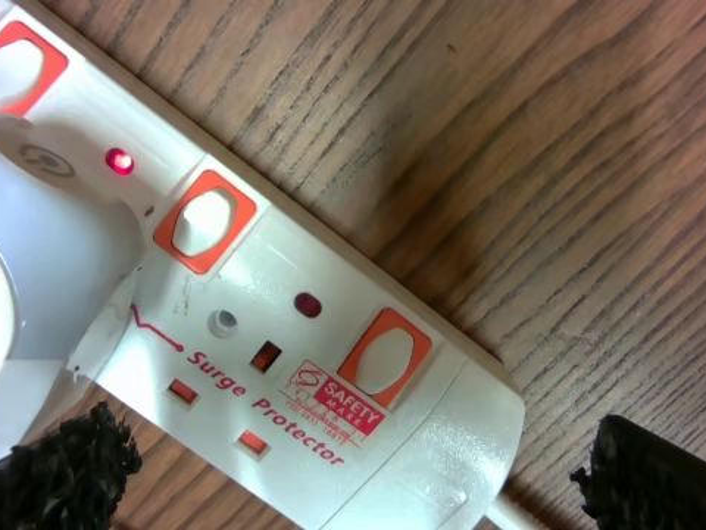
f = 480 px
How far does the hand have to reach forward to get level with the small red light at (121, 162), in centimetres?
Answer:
approx. 3.7 centimetres
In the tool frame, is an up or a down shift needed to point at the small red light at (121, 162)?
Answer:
up
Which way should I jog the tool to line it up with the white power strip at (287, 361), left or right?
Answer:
left
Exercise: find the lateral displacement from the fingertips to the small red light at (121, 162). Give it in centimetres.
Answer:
5.6 centimetres left
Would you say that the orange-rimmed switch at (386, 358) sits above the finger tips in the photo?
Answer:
yes
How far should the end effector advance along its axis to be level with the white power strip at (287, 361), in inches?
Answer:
approx. 1.0 inches
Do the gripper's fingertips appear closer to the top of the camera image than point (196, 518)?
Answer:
yes
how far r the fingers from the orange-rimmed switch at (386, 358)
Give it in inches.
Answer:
approx. 1.0 inches
